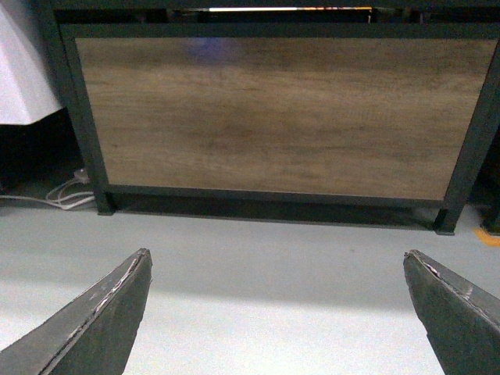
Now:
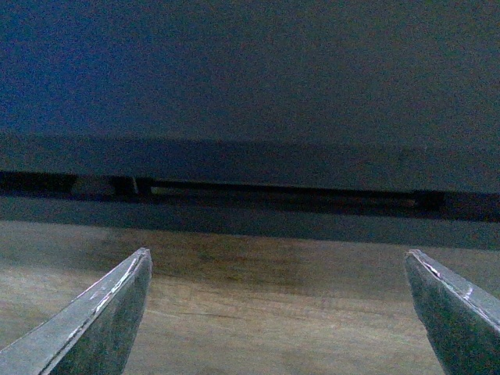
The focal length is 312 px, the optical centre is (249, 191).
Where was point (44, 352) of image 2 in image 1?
on the gripper
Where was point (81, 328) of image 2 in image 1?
on the gripper
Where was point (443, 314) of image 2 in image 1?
on the gripper
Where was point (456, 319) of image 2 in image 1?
on the gripper
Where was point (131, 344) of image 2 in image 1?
on the gripper
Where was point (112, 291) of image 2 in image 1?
on the gripper
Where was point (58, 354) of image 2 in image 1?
on the gripper
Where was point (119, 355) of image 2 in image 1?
on the gripper
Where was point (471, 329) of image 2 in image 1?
on the gripper
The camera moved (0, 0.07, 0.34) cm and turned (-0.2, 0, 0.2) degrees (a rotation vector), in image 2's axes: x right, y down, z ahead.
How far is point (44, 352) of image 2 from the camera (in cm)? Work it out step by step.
In image 1: it moves with the camera, so can't triangulate
Estimated depth ~ 6.0 cm
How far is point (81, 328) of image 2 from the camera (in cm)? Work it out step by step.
In image 1: it moves with the camera, so can't triangulate
Estimated depth ~ 6.6 cm
